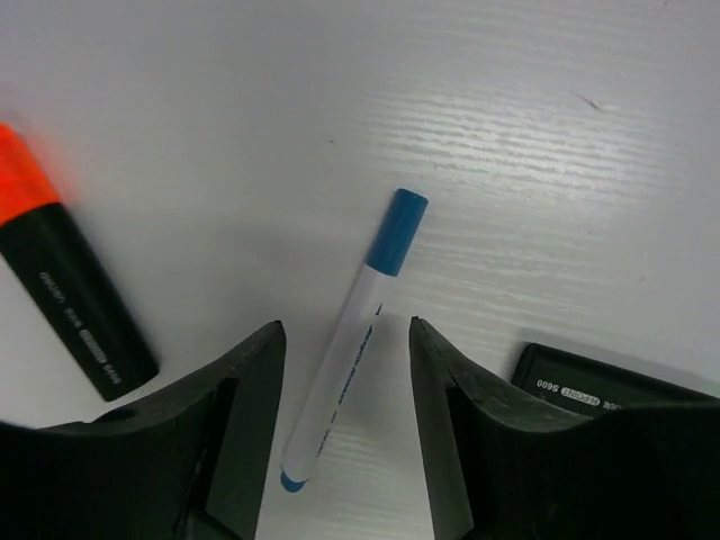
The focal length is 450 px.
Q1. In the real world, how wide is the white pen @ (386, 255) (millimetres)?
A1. Best guess: 13 mm.

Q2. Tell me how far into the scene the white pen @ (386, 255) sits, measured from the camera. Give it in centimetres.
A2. 16.2 cm from the camera.

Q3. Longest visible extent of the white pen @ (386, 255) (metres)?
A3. I'd guess 0.127 m.

